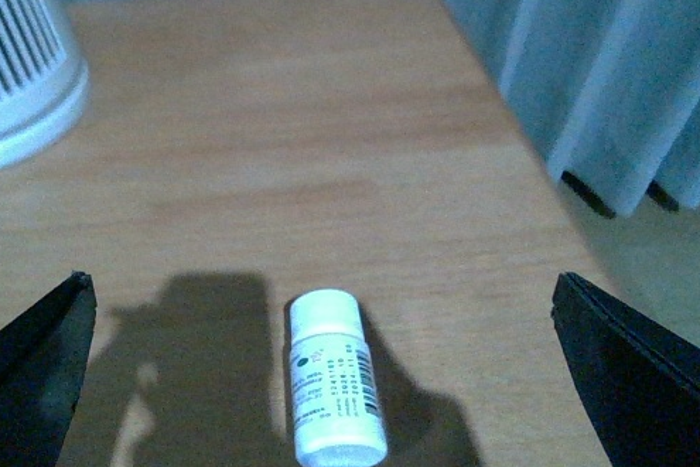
Would moving the gripper 1 inch in its pointing direction leave it still before the bottle?
yes
vertical gripper-frame offset to the bottle, in inches?
3.2 down
how much to nudge the hand left or right for the bottle
[inches]
0.4 right
